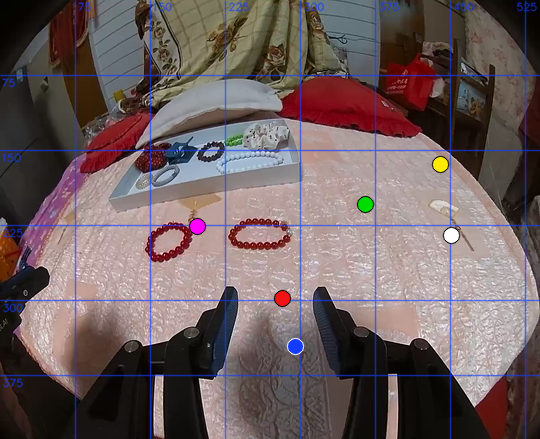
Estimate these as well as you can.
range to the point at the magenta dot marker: 0.260m
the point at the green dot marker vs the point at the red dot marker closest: the point at the red dot marker
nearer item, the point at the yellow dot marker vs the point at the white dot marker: the point at the white dot marker
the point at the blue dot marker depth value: 0.159m
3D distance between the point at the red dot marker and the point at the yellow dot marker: 0.448m
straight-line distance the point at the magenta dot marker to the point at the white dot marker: 0.350m
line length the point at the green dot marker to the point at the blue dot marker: 0.199m
